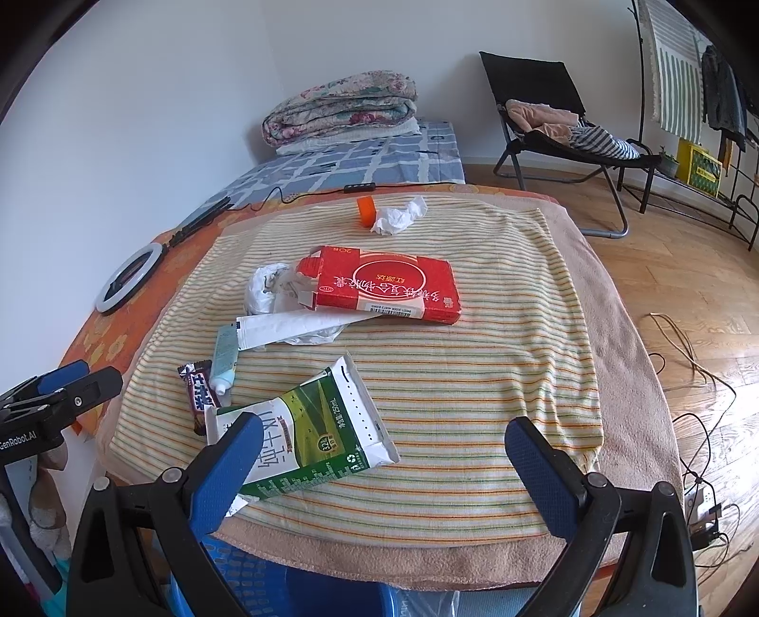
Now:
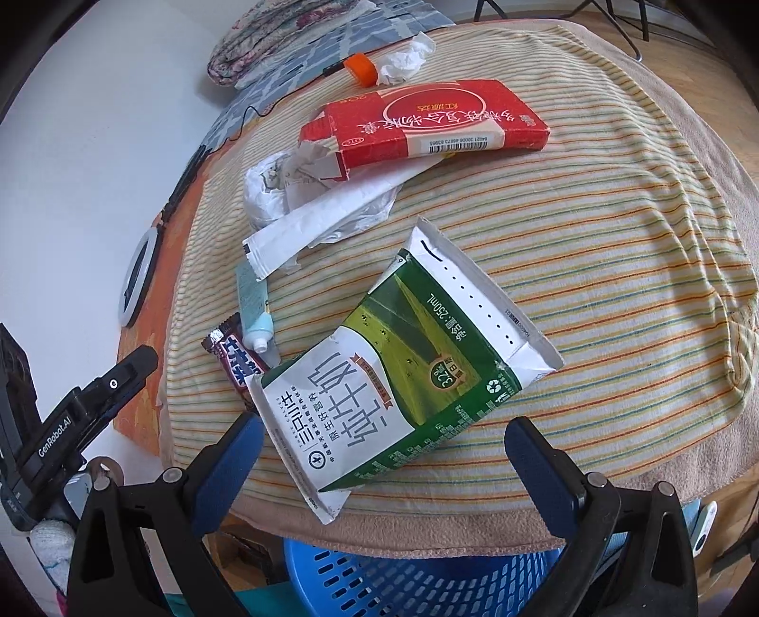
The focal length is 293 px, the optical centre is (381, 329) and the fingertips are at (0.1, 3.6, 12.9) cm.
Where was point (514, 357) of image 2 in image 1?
[369, 447]
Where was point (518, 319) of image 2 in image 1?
[380, 428]
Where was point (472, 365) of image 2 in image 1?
[343, 443]
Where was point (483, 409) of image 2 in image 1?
[342, 470]
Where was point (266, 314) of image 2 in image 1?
[232, 371]
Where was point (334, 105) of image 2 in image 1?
[329, 249]
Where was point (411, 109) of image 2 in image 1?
[372, 276]
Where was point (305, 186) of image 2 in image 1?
[289, 299]
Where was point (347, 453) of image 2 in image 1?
[255, 471]
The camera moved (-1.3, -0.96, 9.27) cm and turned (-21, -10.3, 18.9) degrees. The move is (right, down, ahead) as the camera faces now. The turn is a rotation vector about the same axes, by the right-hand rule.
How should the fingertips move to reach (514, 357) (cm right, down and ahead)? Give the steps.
In image 1: (369, 447)
Lens distortion: too large to triangulate
Depth ≈ 11.0 cm
Right of the camera ≈ 5.4 cm
Down from the camera ≈ 1.1 cm
From the fingertips = (right, down, depth) − fingertips = (5.4, 1.1, 11.0) − (0.1, 3.6, 12.9) = (5.3, -2.5, -1.9) cm
Would the fingertips close on that exact spot? no
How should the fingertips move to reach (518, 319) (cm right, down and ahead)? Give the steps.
In image 1: (380, 428)
Lens distortion: too large to triangulate
Depth ≈ 11.6 cm
Right of the camera ≈ 5.9 cm
Down from the camera ≈ -0.5 cm
From the fingertips = (right, down, depth) − fingertips = (5.9, -0.5, 11.6) − (0.1, 3.6, 12.9) = (5.8, -4.1, -1.3) cm
Would the fingertips close on that exact spot? no
